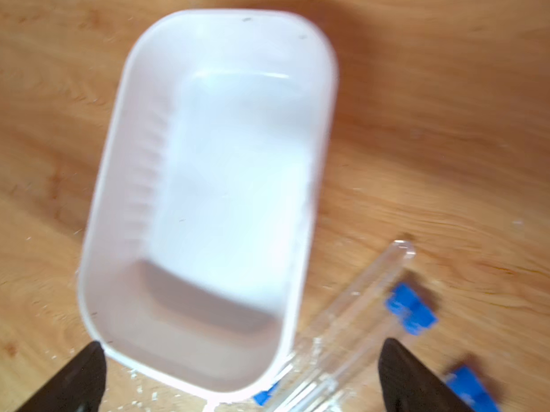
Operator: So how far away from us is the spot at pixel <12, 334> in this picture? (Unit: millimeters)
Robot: 306 millimeters.
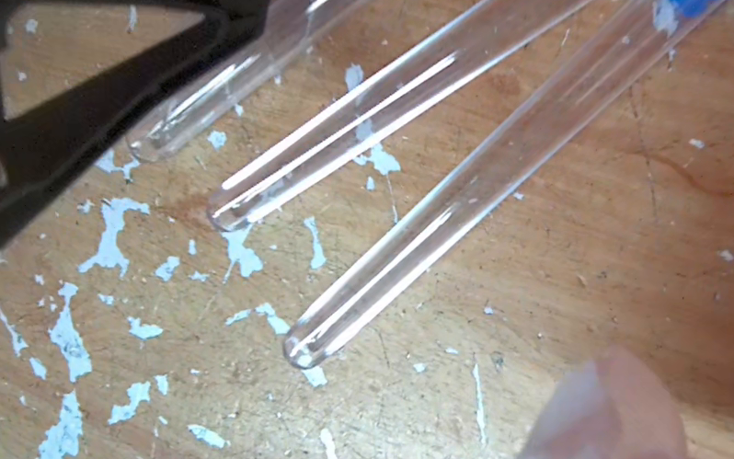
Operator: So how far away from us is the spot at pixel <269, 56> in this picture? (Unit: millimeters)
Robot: 206 millimeters.
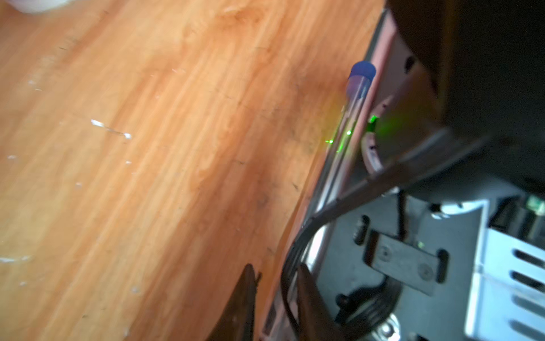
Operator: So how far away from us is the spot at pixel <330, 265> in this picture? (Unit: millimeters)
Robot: 101 millimeters.
